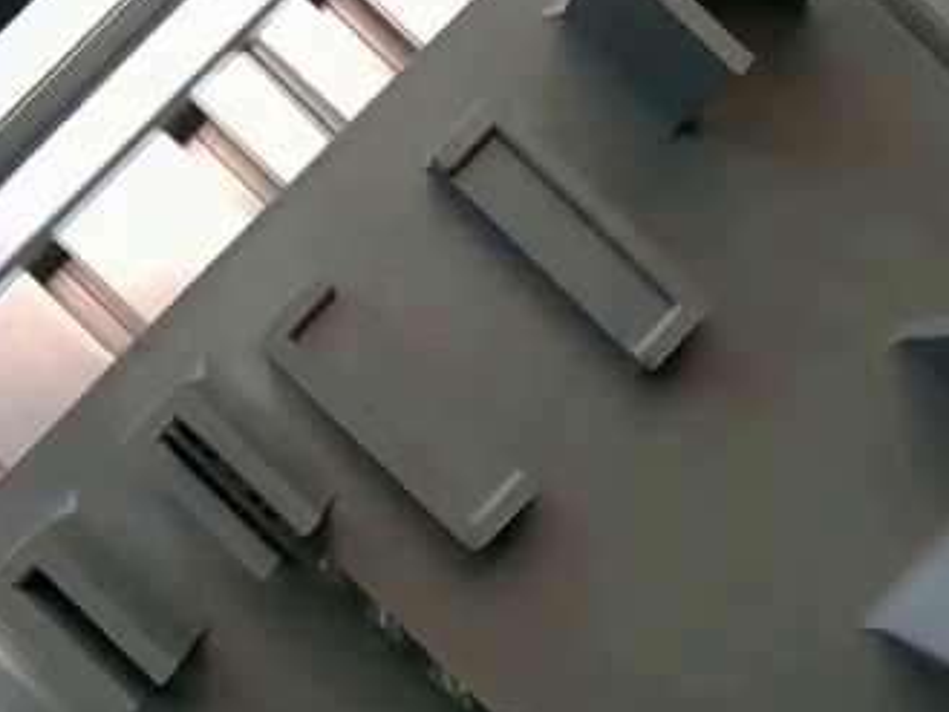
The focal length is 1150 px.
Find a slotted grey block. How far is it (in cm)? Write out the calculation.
Pixel: (535, 197)
Opposite edges: (459, 130), (686, 339)
Size in pixels = sqrt((686 - 459)**2 + (339 - 130)**2) = 309 px
Real size ~ 5.8 cm
Depth = focal length * real size / size in pixels = 1150 * 5.8 / 309 = 21.6 cm
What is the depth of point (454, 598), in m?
0.222
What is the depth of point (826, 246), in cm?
22.5
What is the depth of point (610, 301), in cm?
21.6
